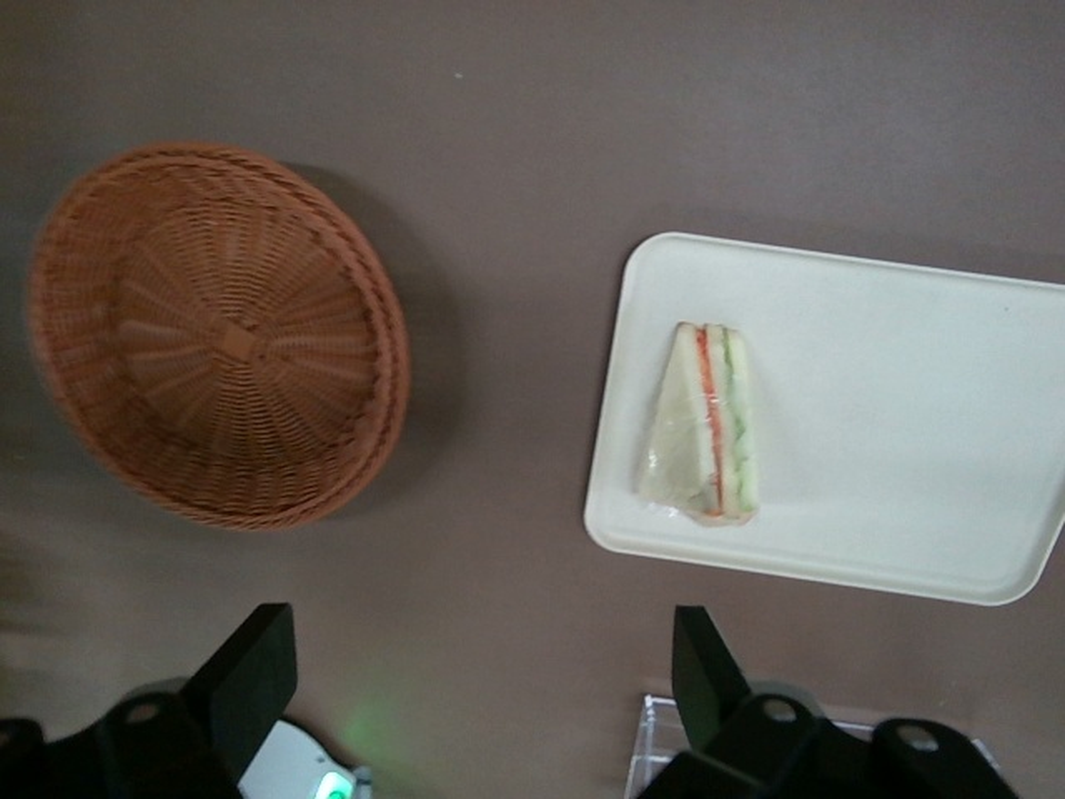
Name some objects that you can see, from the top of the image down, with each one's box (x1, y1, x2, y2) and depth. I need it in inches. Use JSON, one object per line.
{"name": "brown wicker basket", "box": [30, 143, 409, 529], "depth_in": 20.1}
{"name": "white rectangular tray", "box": [584, 233, 1065, 604], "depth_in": 19.8}
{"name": "wrapped sandwich", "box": [637, 323, 757, 524], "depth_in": 17.5}
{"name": "clear plastic container", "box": [624, 694, 998, 799], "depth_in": 24.4}

